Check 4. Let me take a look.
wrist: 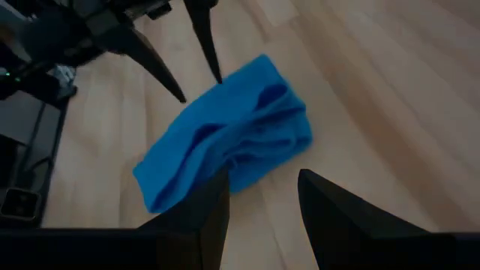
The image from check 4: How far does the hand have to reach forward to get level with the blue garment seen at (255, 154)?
~4.6 inches
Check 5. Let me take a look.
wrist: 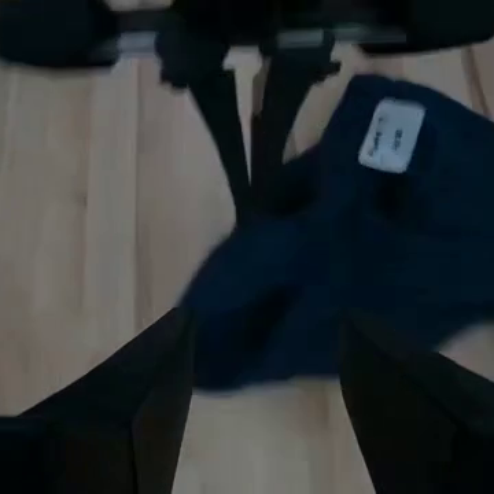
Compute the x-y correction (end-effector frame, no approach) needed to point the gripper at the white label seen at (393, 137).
4.5 inches to the right, 0.7 inches up
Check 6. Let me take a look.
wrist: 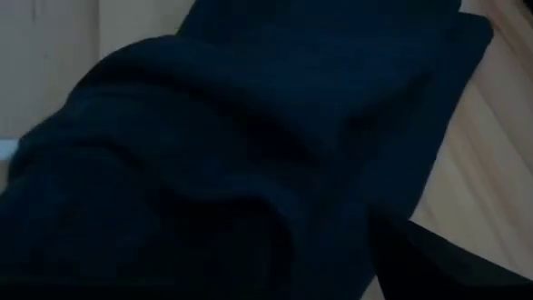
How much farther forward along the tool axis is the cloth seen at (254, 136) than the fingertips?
~1.1 inches
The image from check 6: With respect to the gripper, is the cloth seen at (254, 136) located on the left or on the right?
Left
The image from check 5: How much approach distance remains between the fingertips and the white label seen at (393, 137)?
~9.2 inches
